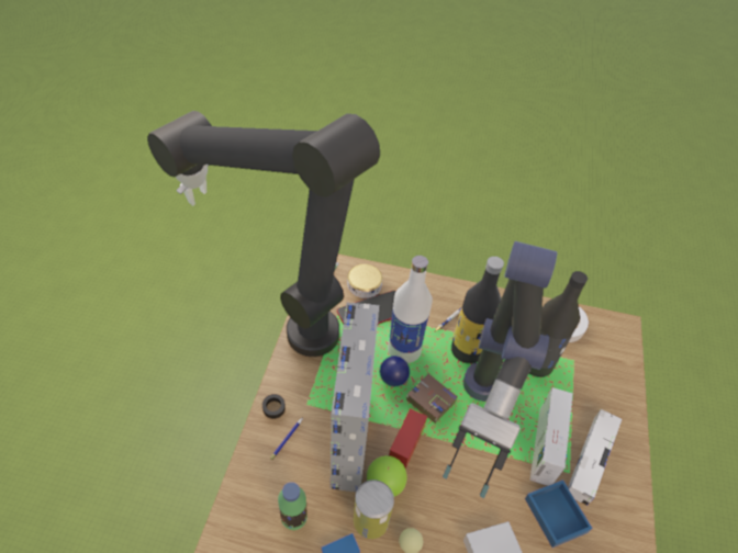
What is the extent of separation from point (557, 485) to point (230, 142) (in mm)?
882

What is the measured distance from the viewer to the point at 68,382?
6.471 feet

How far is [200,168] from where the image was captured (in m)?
1.232

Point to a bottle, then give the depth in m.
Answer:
(411, 314), 1.232 m

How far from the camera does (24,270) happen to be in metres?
2.259

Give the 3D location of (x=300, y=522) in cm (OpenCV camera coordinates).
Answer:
(-12.5, 44.7, 111.0)

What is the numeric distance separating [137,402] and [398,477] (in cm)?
113.1

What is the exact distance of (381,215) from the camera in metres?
2.546

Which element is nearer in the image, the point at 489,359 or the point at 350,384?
the point at 350,384

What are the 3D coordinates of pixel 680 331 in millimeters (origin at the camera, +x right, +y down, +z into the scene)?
(1111, 198, 2246)

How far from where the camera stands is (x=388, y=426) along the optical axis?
1.274m

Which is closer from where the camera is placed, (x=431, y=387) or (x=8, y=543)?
(x=431, y=387)

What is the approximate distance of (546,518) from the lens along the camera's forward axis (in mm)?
1170

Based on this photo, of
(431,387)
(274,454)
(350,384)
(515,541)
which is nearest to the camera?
(350,384)

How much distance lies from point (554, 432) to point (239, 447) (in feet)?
2.014

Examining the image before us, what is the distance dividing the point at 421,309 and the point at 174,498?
3.370 ft

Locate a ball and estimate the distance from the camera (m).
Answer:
[411,540], 1.091 m

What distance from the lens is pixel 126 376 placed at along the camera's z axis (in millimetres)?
1998

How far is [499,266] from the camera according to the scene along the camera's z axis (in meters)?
1.169

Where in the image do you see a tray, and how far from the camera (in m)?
(558, 514), 1.177 m
